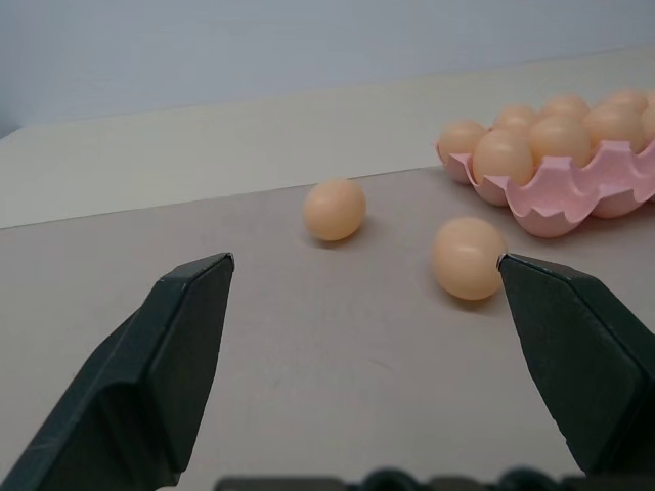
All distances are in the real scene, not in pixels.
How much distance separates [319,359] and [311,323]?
0.024m

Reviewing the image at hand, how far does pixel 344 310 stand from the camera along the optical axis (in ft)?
0.692

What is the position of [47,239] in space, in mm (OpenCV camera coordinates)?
(-217, -6, 310)

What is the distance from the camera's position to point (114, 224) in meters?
0.319

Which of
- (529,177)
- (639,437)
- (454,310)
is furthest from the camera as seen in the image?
(529,177)

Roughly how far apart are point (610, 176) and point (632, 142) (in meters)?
0.031

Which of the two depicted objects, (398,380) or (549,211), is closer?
(398,380)

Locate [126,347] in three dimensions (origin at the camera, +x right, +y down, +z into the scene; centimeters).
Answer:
(-3.1, 1.6, 6.3)

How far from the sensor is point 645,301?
7.66 inches

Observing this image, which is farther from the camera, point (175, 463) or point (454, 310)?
point (454, 310)

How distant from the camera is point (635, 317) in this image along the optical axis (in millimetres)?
67

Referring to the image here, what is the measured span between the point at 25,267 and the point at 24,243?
41mm

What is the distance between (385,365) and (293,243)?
0.118 metres

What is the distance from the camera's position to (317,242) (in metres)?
0.272

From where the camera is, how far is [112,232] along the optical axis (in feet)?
1.012

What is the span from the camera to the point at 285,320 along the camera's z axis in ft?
0.688

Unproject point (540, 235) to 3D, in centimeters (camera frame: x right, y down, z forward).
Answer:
(13.2, -0.7, 24.6)

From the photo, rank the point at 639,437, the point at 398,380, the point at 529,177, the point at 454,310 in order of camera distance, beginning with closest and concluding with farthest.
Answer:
1. the point at 639,437
2. the point at 398,380
3. the point at 454,310
4. the point at 529,177

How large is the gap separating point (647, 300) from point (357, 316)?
0.142 metres

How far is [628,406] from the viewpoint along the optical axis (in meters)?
0.061

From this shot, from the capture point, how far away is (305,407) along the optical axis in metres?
0.164

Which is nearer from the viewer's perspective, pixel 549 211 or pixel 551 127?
pixel 549 211

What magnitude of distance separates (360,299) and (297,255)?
0.061 meters
